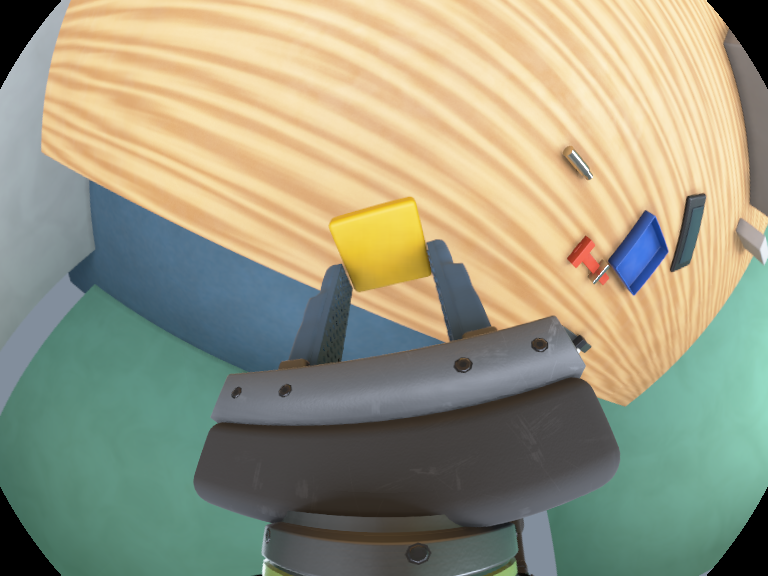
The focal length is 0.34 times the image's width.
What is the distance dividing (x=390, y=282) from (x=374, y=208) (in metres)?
0.047

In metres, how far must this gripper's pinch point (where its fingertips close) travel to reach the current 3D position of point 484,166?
0.244

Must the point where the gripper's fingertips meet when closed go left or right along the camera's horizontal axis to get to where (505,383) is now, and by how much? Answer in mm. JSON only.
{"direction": "right", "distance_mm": 26}

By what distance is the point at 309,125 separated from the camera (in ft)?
0.889

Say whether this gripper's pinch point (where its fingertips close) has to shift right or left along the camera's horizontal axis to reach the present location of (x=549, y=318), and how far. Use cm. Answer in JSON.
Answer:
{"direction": "right", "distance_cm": 4.4}

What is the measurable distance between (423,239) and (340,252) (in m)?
0.048

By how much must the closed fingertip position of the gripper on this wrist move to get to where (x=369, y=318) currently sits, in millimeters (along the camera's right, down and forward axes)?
(-84, 185, 1304)

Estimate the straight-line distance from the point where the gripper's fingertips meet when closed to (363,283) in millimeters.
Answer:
19

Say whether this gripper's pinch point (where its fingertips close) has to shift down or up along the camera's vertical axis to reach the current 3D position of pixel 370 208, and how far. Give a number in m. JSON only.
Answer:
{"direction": "up", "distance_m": 0.030}

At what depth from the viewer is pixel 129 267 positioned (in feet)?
4.066

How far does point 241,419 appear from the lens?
63 mm

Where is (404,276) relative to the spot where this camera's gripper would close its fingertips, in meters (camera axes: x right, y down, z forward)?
(0.010, 0.006, 0.003)

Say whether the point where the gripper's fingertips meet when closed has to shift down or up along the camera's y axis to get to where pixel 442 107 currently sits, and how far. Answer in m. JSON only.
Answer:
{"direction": "up", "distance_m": 0.205}

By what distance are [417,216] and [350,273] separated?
5.2 centimetres

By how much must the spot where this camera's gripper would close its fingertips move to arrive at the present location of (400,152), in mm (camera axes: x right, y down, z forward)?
(18, -156, 140)

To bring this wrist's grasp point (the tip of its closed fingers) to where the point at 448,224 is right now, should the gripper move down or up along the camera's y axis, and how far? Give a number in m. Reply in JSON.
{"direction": "up", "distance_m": 0.076}

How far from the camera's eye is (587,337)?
0.502m

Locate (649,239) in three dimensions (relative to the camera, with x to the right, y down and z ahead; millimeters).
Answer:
(556, -101, 335)

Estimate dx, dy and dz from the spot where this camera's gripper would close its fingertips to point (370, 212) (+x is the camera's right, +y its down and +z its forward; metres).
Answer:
(-0.009, -0.027, -0.020)

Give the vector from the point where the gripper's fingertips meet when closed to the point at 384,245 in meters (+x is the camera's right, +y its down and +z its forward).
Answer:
(-0.002, -0.011, -0.009)
